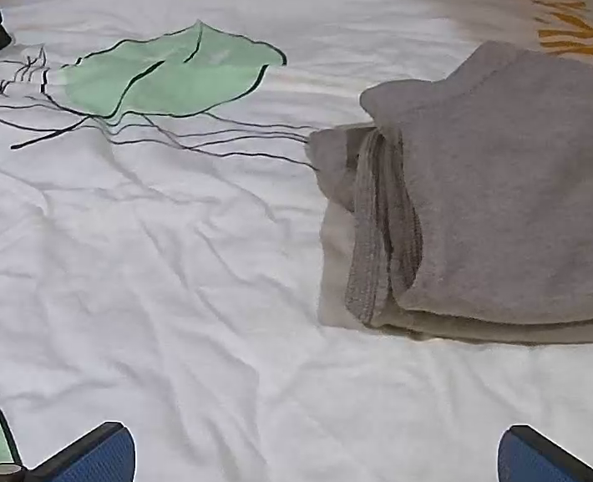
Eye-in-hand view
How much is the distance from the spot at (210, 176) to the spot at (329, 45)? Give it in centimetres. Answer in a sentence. Measured point to point, the spot at (210, 176) and the spot at (329, 45) are 28.2 centimeters apart.
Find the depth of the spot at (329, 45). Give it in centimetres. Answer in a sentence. The camera is separated from the spot at (329, 45) by 62.9 centimeters.
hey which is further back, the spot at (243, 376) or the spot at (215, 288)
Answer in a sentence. Of the two, the spot at (243, 376) and the spot at (215, 288), the farther is the spot at (215, 288).
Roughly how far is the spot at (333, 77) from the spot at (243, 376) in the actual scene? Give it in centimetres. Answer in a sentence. Measured in 3D, the distance from the spot at (333, 77) to the spot at (243, 376) is 34.4 centimeters.
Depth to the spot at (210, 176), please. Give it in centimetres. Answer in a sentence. The estimated depth of the spot at (210, 176) from the camera is 41.7 centimeters.
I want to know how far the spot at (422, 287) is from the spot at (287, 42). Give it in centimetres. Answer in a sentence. The straight-line distance between the spot at (422, 287) and the spot at (287, 42) is 44.6 centimeters.
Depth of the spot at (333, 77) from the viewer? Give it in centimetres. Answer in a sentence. The camera is separated from the spot at (333, 77) by 54.8 centimeters.
